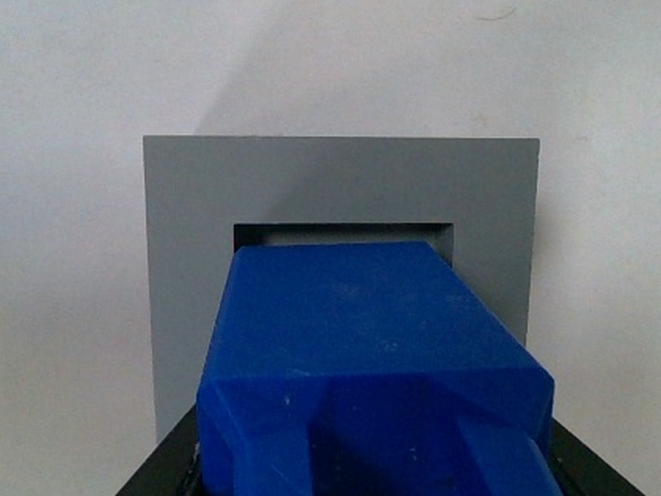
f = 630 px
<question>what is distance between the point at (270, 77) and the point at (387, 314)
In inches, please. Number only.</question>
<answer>6</answer>
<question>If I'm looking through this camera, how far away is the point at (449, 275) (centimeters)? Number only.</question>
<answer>11</answer>
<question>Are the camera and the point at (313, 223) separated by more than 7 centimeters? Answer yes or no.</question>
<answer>Yes.</answer>
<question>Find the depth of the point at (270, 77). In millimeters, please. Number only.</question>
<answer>222</answer>
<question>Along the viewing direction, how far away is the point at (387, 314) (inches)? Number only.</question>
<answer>4</answer>
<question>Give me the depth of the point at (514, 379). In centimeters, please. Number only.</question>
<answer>8</answer>
